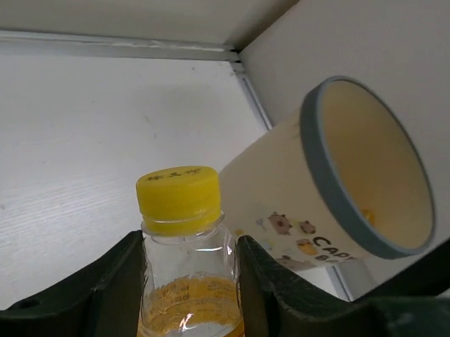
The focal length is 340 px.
* **width across the cap:** 1.3 inches
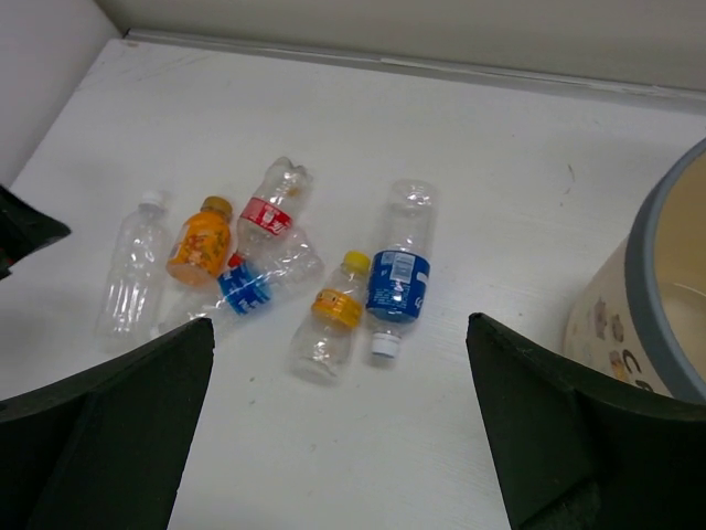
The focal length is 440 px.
* **width across the bottle at (x=400, y=264):** 2.5 inches
